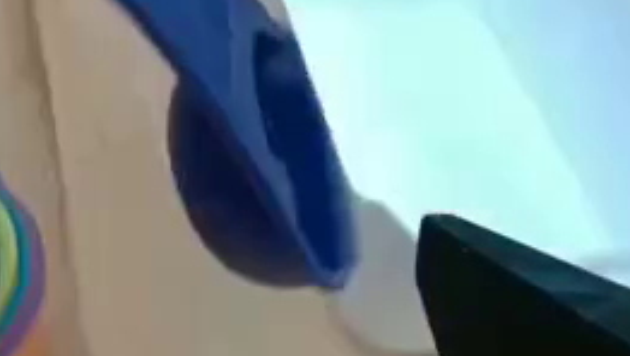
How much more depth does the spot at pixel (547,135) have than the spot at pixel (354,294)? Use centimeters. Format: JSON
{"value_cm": 9.5}
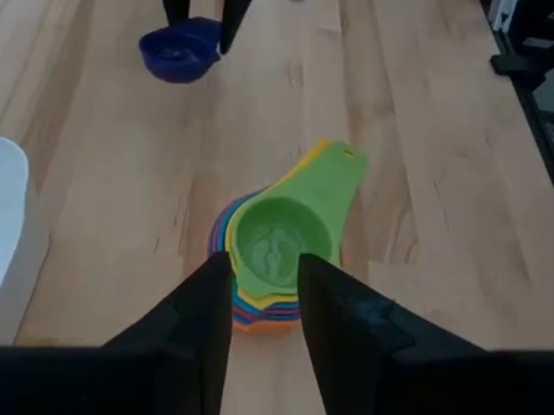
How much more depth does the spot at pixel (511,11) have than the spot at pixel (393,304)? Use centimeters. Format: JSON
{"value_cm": 45.3}
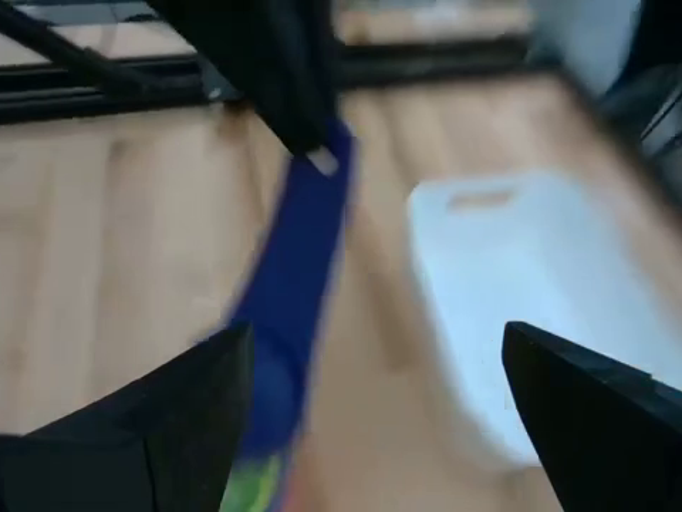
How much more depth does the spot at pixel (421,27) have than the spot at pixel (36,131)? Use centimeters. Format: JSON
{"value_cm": 15.2}
